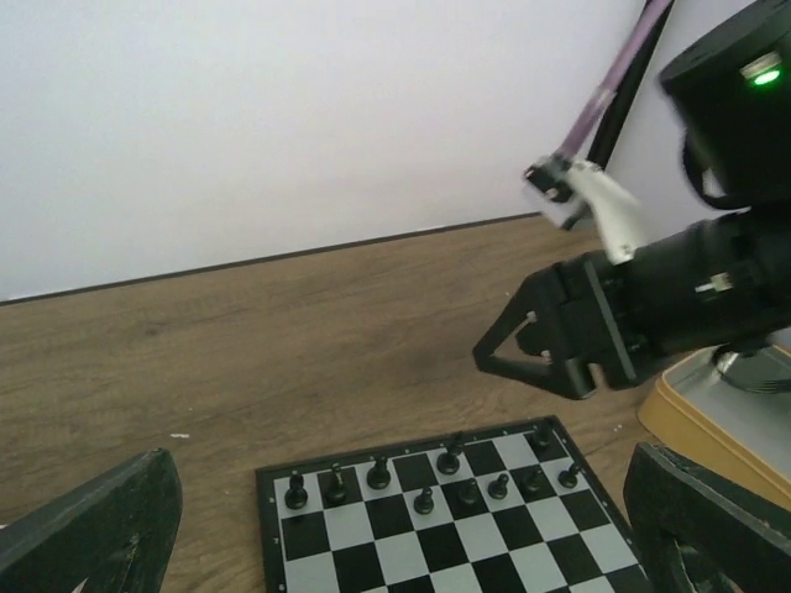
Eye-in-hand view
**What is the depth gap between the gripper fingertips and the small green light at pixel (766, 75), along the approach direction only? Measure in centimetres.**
9.9

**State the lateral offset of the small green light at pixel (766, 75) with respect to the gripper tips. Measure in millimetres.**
right 118

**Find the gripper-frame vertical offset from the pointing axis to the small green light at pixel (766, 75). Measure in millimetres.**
up 72

